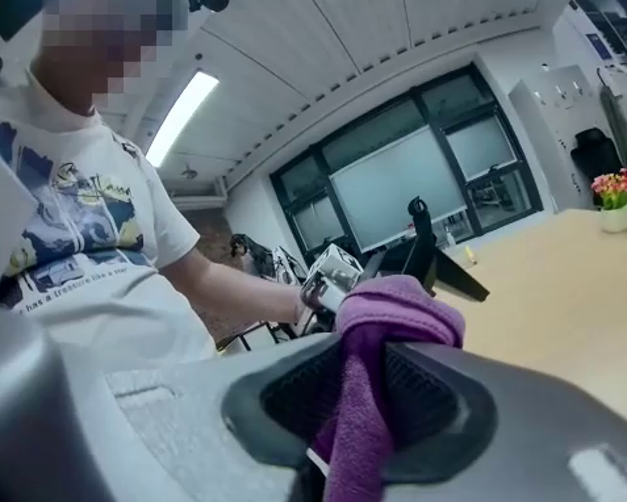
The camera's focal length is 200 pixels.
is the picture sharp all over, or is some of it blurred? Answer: it's a bit soft overall, and the face at the top left is pixelated.
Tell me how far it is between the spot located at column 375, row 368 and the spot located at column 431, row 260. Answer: 0.3 ft.
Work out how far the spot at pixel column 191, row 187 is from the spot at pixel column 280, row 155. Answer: 5.3 ft.
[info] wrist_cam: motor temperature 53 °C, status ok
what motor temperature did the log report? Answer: the log reported a motor temperature of 53 °c.
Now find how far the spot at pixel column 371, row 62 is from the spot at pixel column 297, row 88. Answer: 2.9 ft.
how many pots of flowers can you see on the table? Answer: just one
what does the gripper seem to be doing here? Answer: holding a purple cloth
